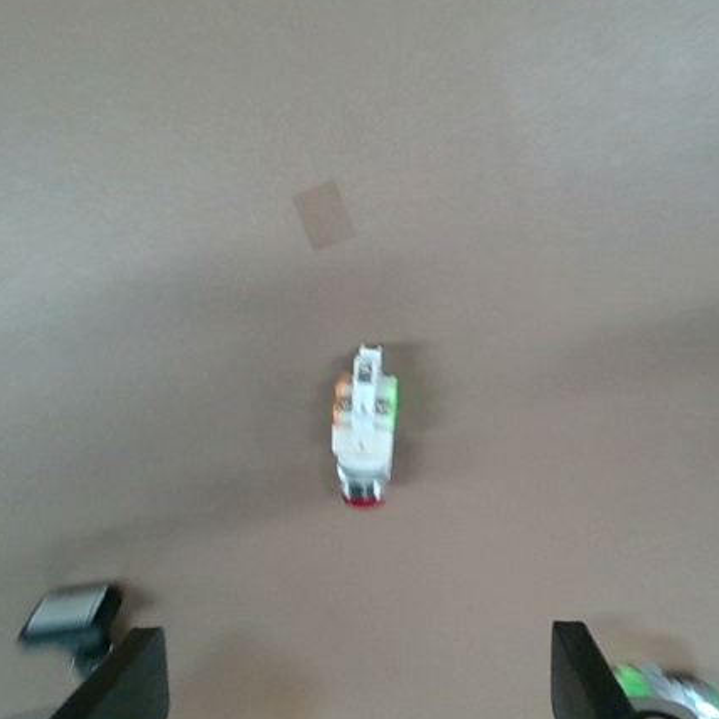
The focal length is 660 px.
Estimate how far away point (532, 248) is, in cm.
32.9
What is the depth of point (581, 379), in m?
0.350
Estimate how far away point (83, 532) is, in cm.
39.1
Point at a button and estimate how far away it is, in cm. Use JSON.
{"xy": [364, 428], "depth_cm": 33.0}
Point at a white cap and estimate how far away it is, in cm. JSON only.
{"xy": [71, 613], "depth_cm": 38.4}
